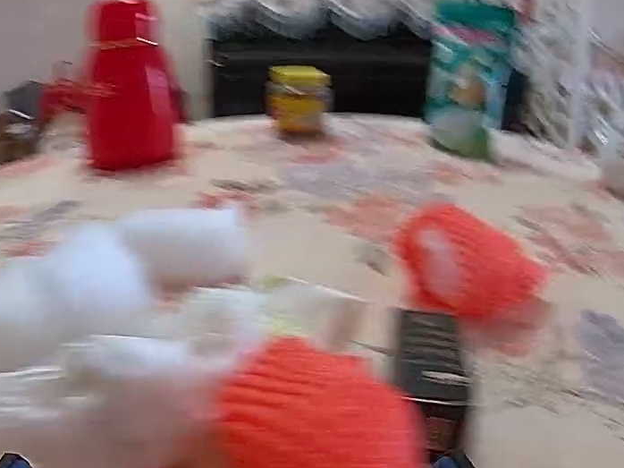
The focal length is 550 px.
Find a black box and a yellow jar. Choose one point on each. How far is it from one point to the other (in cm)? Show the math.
Black box: at (431, 368), depth ≈ 25.4 cm
Yellow jar: at (297, 97), depth ≈ 79.6 cm
Gap across the image ≈ 35.8 cm
Depth gap = 79.6 - 25.4 = 54.2 cm
Distance = √(gap across the image² + depth gap²) = √(35.8² + 54.2²) = 65.0 cm
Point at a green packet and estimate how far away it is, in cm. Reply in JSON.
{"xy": [470, 65], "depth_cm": 69.4}
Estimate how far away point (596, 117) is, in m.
2.054
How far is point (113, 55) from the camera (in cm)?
65.6
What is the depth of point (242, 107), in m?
2.267
